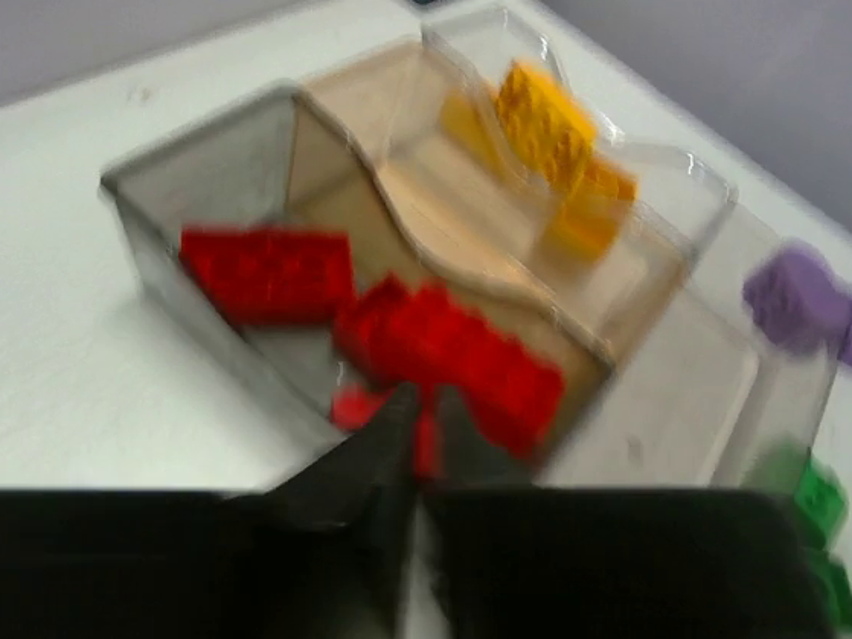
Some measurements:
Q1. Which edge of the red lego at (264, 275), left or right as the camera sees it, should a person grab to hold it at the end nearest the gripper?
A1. right

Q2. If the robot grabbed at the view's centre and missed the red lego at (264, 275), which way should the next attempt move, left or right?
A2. left

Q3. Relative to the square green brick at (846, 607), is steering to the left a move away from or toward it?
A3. away from

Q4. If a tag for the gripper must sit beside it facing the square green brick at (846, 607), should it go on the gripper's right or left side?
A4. right

